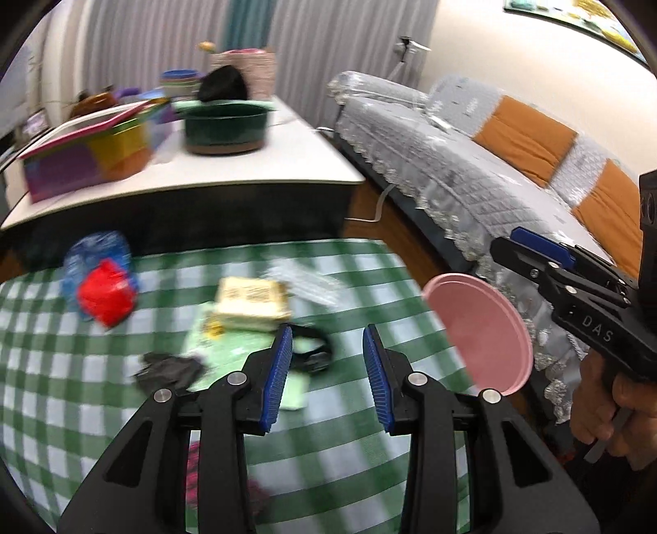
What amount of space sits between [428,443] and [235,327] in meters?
0.227

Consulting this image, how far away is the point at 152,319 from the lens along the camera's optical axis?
0.725 feet

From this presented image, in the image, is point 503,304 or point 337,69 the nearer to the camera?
point 503,304

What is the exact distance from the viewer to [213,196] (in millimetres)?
262

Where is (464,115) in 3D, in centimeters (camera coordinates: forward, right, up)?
(124.4, 87.9, 98.9)

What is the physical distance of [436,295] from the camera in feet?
1.425

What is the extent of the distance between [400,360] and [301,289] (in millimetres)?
216

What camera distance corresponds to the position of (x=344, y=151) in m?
1.561

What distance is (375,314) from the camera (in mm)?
292

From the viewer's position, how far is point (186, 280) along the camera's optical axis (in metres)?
0.266

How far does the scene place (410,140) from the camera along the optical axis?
0.898m

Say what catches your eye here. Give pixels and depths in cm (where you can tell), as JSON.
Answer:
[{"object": "black crumpled scrap", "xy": [171, 370], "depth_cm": 17.3}, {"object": "green leaflet", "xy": [234, 353], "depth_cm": 21.9}, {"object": "green checked table", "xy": [361, 452], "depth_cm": 17.6}, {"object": "red packet", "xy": [107, 298]}, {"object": "blue bag", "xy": [97, 255]}, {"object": "black band", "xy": [315, 353]}]

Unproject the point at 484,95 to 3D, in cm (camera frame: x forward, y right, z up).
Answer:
(108.5, 97.6, 108.0)

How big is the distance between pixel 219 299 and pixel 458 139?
1.183 metres

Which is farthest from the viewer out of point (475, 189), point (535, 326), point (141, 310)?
point (475, 189)

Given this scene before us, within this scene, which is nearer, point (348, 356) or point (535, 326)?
point (348, 356)

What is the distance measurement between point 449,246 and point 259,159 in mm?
713

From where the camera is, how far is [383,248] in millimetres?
390
